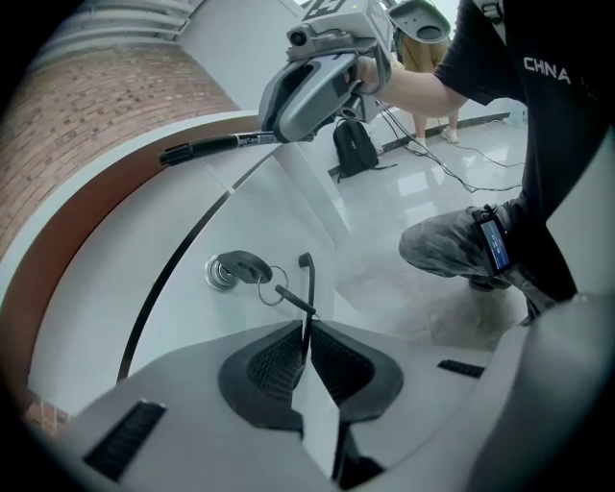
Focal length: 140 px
1. Compute the depth difference, the surface at (x=307, y=171) minus the surface at (x=187, y=209). I need it in centimeters. Digits only.
52.7
2. Distance, the surface at (x=426, y=188) to the surface at (x=187, y=209), in centimeters? Digits only.
119.2
3. How far away does the surface at (x=342, y=223) sit from the point where this was shot, in centimeters? Digits only.
89.1
4. How far is the surface at (x=323, y=117) from me, looking through this camera, in centimeters? Digits only.
9.4
